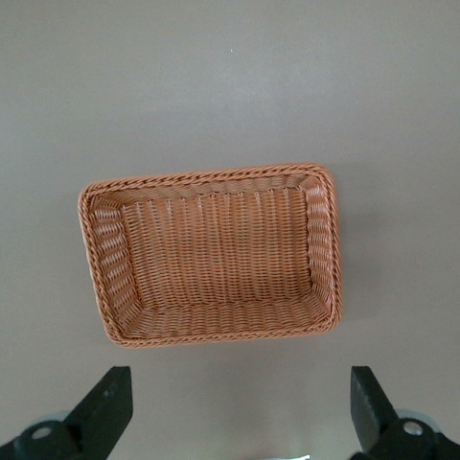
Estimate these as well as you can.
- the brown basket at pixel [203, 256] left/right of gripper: Left
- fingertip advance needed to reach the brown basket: 402 mm
